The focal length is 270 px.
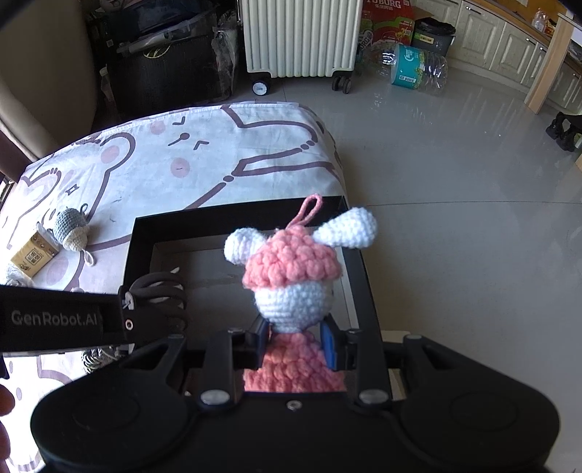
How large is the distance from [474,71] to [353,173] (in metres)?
1.375

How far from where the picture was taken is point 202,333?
0.240 meters

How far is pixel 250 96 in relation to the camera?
2.483 ft

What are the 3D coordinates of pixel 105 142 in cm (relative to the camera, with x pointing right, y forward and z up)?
(-36.6, 39.4, 21.1)

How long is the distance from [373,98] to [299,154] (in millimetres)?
610

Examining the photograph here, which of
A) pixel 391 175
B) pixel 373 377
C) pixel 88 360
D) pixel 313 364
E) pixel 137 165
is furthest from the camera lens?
pixel 391 175

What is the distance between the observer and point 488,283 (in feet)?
1.528

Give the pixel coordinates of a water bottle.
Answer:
[411, 66]

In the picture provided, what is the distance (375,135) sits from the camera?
2.206 feet

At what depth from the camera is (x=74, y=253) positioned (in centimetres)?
28.1

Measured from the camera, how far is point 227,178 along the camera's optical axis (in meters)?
0.343

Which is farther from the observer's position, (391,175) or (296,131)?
(391,175)

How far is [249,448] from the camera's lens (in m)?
0.041

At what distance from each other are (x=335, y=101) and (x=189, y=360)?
0.858m

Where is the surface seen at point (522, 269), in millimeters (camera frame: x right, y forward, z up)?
(543, 483, -41)

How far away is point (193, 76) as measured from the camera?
63.2cm

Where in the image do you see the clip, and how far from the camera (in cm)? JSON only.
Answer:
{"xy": [160, 295], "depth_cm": 16.0}

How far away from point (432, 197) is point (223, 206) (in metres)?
0.517

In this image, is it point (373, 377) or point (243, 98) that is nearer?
point (373, 377)

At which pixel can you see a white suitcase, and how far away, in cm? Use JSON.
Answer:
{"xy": [300, 36], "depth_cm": 61.2}
